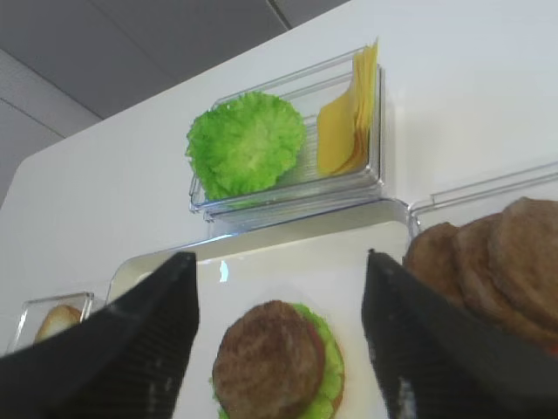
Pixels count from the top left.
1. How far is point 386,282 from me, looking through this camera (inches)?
4.0 in
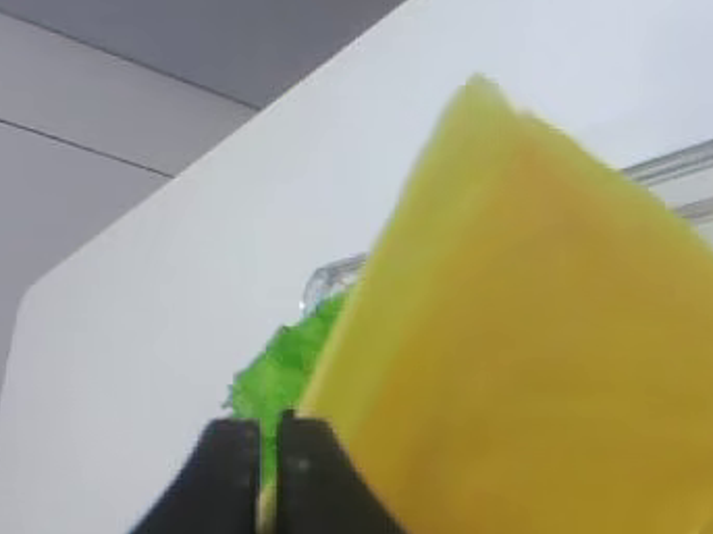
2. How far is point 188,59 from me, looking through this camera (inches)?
52.2 in
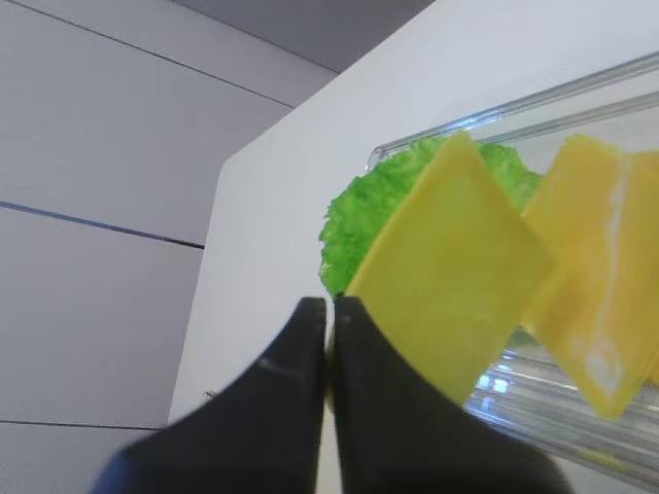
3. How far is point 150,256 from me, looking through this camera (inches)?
43.6 in
